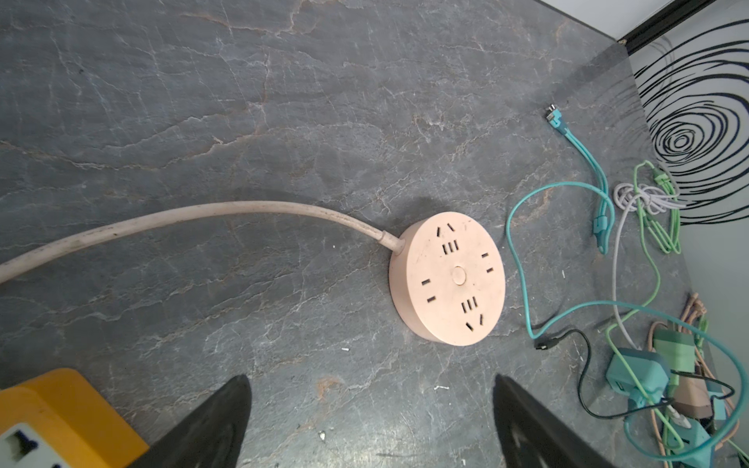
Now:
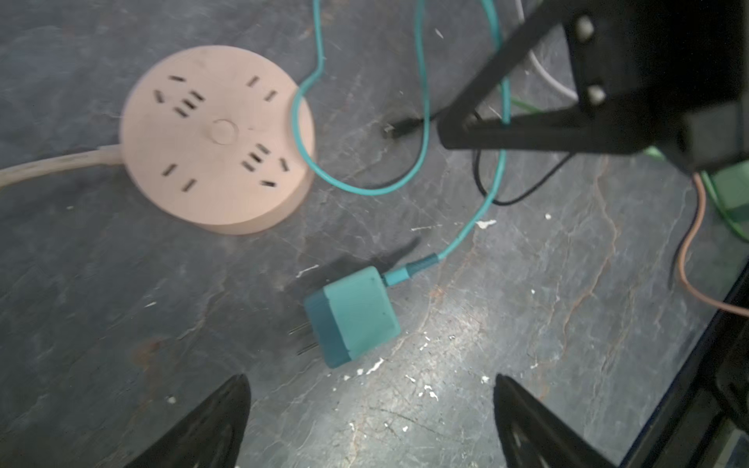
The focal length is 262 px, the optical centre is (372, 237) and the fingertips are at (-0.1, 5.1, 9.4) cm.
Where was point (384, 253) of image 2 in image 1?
[487, 405]
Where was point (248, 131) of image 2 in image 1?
[471, 285]
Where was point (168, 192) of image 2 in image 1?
[419, 295]
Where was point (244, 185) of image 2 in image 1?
[457, 318]
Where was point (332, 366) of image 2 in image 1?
out of view
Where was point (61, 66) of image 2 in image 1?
[372, 155]
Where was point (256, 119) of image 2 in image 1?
[478, 280]
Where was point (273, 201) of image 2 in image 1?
[467, 340]
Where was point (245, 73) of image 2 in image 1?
[483, 248]
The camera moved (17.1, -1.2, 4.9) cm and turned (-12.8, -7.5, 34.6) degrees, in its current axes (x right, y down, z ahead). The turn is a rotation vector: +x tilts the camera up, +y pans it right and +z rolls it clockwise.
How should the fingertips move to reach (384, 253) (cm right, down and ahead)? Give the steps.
Same point in image 1: (487, 405)
Lens distortion: small
Without the rotation = (487, 405) rotated by (12.8, 7.5, -34.6) degrees = (578, 244)
Parallax in x = 578 - 384 = 194 px
Pixels from centre = 578 - 372 = 206 px
Depth = (focal length × move right - pixels from centre × move ahead) / parallax = (262 × 17.1 - 206 × 4.9) / 194 = (4480.2 - 1009.4) / 194 = 3470.8 / 194 = 17.9 cm
Right of the camera = (x - centre x) × depth / focal length = (384 - 372) × 17.9 / 262 = 0.8 cm
Down from the camera = (y - centre y) × depth / focal length = (253 - 237) × 17.9 / 262 = 1.1 cm
Offset = (right, down, depth) - fingertips = (0.8, 1.1, 17.9) - (-0.1, 5.1, 9.4) = (0.9, -4.0, 8.5) cm
Between the fingers? no
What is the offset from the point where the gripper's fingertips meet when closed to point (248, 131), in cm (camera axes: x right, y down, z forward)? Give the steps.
Same point in image 1: (471, 285)
Lens distortion: small
Without the rotation = (471, 285) rotated by (12.8, 7.5, -34.6) degrees = (505, 151)
Parallax in x = 505 - 248 = 257 px
Pixels from centre = 505 - 372 = 133 px
Depth = (focal length × move right - pixels from centre × move ahead) / parallax = (262 × 17.1 - 133 × 4.9) / 257 = (4480.2 - 651.7) / 257 = 3828.5 / 257 = 14.9 cm
Right of the camera ≈ -7.0 cm
Down from the camera ≈ -5.6 cm
Offset = (right, down, depth) - fingertips = (-7.0, -5.6, 14.9) - (-0.1, 5.1, 9.4) = (-6.9, -10.7, 5.5) cm
Between the fingers? no
